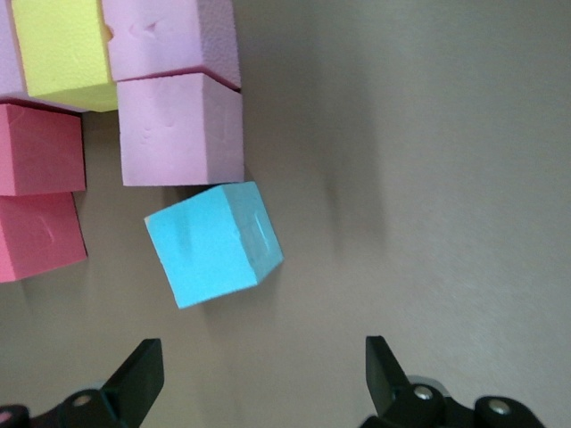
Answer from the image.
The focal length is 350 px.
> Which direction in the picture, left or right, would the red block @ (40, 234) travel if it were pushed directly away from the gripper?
left
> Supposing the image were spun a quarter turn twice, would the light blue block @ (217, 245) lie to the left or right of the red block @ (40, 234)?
left
